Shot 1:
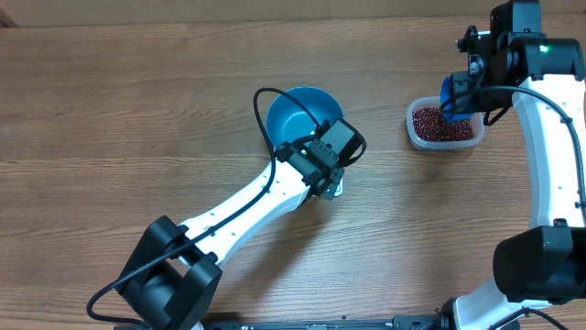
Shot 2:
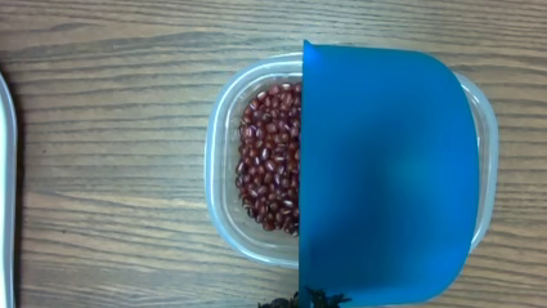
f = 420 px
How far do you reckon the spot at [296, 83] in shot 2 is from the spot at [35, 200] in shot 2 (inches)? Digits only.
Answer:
8
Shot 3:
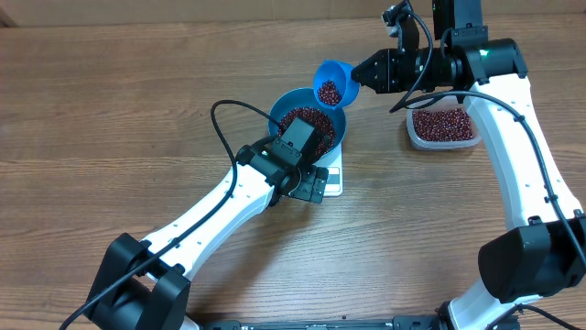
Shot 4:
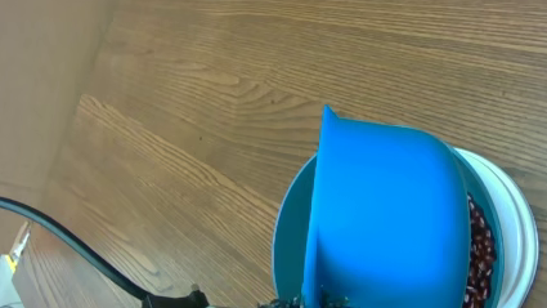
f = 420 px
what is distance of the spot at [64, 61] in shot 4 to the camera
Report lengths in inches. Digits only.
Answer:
35
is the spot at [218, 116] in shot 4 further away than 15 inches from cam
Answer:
yep
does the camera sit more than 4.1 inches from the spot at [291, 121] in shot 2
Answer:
yep
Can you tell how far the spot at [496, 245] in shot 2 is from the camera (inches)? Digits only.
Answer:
11
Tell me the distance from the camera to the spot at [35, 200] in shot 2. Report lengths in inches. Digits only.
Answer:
12
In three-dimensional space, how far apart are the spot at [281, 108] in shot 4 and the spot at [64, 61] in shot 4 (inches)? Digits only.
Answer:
24
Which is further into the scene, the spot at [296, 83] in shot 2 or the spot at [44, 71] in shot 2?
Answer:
spot at [44, 71] in shot 2
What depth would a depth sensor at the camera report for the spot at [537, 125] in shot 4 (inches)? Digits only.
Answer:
12
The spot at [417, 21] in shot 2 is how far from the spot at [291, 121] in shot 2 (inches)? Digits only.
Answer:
5
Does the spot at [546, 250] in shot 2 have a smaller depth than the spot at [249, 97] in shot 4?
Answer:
yep
